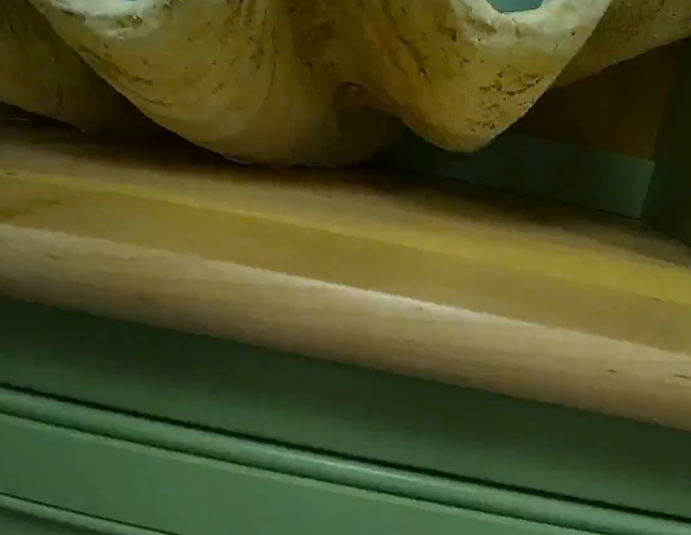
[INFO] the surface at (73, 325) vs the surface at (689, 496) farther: The surface at (73, 325).
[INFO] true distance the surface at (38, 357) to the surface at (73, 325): 2.0 centimetres.
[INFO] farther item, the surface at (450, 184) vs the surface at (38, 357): The surface at (450, 184).
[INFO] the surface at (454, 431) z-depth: 18.5 centimetres.
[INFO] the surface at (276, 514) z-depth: 20.5 centimetres.
